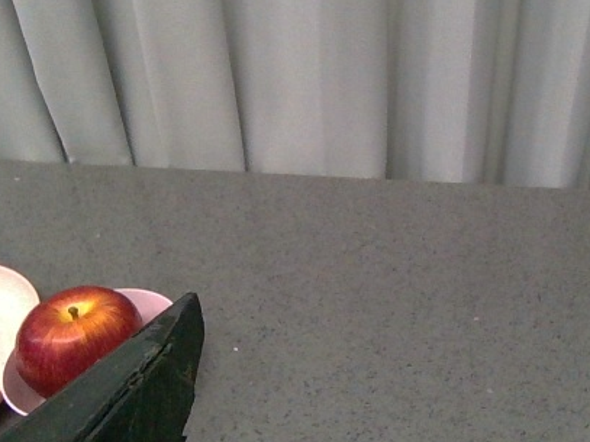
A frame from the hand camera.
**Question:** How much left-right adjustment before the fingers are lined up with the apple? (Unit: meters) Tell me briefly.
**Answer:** Maybe 0.210 metres to the left.

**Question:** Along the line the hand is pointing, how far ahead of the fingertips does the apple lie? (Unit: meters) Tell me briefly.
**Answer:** 0.210 metres.

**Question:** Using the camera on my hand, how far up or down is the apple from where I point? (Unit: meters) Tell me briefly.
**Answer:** That's 0.209 metres down, gripper frame.

